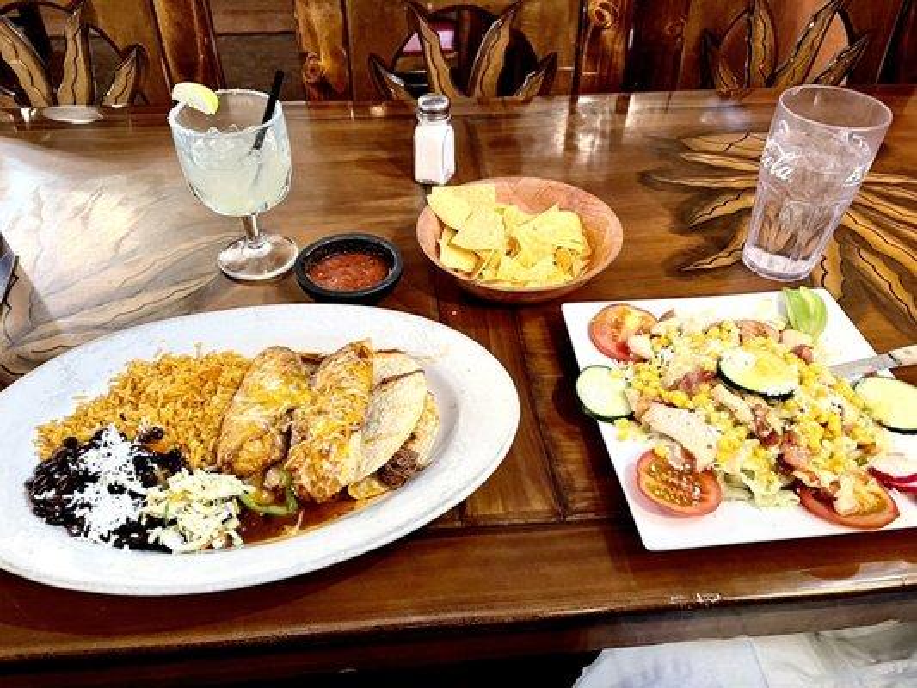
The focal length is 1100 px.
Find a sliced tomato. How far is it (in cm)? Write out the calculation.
Pixel: (850, 520)
Edges: (800, 501), (897, 516)
Size in pixels = √((897 - 800)² + (516 - 501)²) = 98 px
Real size ≈ 5.9 cm
Depth = focal length · real size / size in pixels = 1100 · 5.9 / 98 = 66.2 cm
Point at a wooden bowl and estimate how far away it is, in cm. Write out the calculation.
Pixel: (535, 203)
Edges: (422, 248), (620, 224)
Size in pixels = √((620 - 422)² + (248 - 224)²) = 199 px
Real size ≈ 15.7 cm
Depth = focal length · real size / size in pixels = 1100 · 15.7 / 199 = 86.8 cm
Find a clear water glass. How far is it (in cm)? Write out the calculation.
Pixel: (811, 176)
Edges: (766, 276), (847, 90)
Size in pixels = √((847 - 766)² + (276 - 90)²) = 203 px
Real size ≈ 15.8 cm
Depth = focal length · real size / size in pixels = 1100 · 15.8 / 203 = 85.6 cm
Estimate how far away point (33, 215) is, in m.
0.928
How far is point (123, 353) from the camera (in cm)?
76.3
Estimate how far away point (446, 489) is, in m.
0.667
